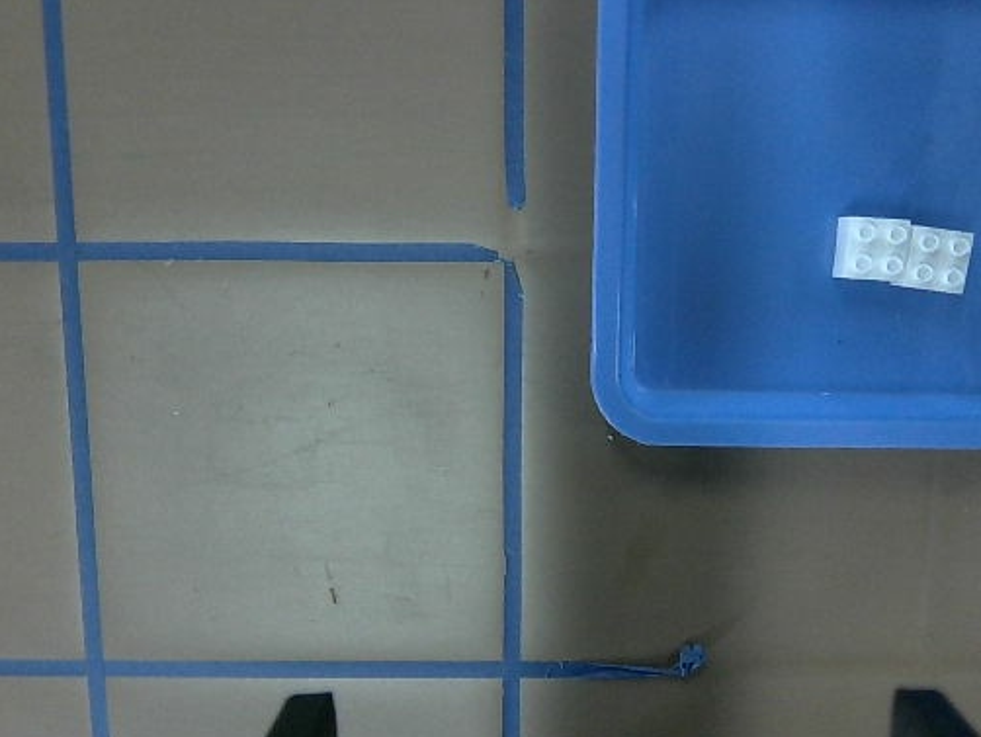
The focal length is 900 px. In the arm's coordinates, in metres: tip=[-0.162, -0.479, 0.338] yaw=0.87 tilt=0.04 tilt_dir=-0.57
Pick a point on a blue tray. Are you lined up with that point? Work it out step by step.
Blue tray: pixel (813, 67)
Going straight down, the gripper lands at: (567, 386)
Error right in the picture ≈ 0.131 m
Error up in the picture ≈ 0.170 m
Picture right, in the arm's axes = (cos(yaw), sin(yaw)) = (cos(0.87), sin(0.87)) = (0.645, 0.764)
Picture up, in the arm's axes = (-sin(yaw), cos(yaw)) = (-0.764, 0.645)
Move = error right · picture right + error up · picture up = 0.131 · (0.645, 0.764) + 0.170 · (-0.764, 0.645) = (-0.045, 0.210) m
Target = tip + move = (-0.162, -0.479) + (-0.045, 0.210) = (-0.207, -0.269) m
Length of the move = √((-0.045)² + 0.210²) = 0.215 m
Lined up (within 0.02 m)? 0.215 ≥ 0.02, so no
